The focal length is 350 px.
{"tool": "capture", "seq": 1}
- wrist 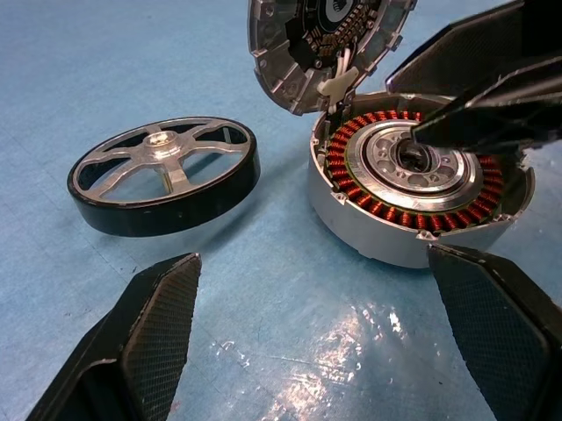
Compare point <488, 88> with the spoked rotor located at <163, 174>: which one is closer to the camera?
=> Pretty sure it's point <488, 88>.
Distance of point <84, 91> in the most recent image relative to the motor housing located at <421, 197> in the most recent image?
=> Just about 9.0 in.
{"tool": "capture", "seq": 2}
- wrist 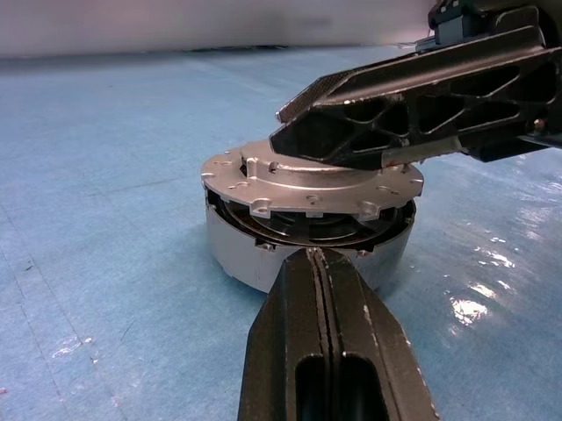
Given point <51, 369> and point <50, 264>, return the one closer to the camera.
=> Should be point <51, 369>.
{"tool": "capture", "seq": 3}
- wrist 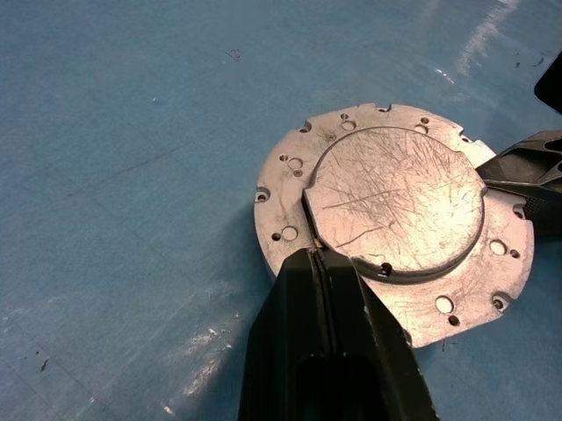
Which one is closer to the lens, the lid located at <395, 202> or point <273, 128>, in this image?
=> It's the lid located at <395, 202>.
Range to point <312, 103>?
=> It's 7.6 in away.
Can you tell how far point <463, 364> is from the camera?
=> About 5.3 in from the camera.
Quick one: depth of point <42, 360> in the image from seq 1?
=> 4.8 in, roughly.
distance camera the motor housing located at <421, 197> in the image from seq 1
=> Maybe 5.5 in.
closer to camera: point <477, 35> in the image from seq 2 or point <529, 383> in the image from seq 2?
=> Point <477, 35> in the image from seq 2, it seems.
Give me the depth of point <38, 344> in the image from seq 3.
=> 4.5 in, roughly.
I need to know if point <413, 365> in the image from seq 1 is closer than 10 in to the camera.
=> Yes
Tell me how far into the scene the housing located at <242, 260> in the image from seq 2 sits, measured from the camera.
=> The depth is 4.9 in.
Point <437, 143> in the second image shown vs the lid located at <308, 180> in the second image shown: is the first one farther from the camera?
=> No
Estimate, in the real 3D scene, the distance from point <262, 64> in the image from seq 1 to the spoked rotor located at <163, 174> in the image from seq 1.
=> Approximately 2.3 in.
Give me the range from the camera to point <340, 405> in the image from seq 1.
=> Roughly 4.6 in.
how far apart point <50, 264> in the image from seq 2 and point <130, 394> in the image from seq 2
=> The distance is about 3.3 in.
